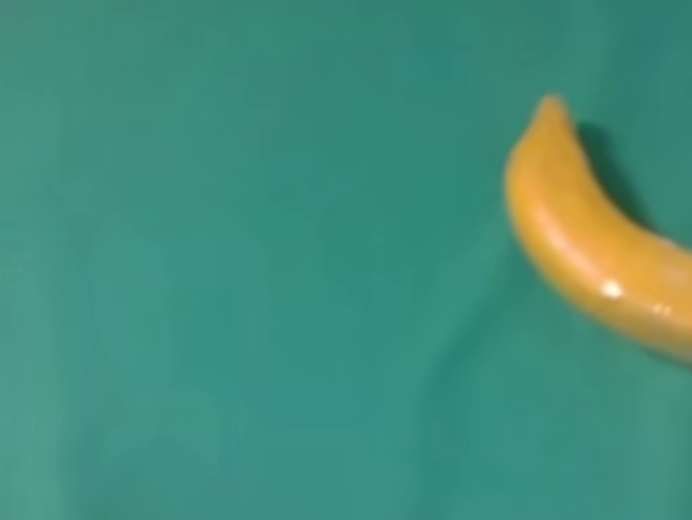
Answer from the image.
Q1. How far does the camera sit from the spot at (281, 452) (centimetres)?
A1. Its depth is about 45.7 cm.

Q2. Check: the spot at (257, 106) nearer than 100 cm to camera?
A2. Yes

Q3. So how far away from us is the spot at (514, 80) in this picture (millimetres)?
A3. Roughly 504 mm.

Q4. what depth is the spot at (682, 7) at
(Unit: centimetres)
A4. Depth: 50.2 cm.

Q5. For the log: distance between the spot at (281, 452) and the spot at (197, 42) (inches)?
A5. Roughly 7.2 in in a straight line.

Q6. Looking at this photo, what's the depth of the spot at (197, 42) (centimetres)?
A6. Close to 54.4 cm.

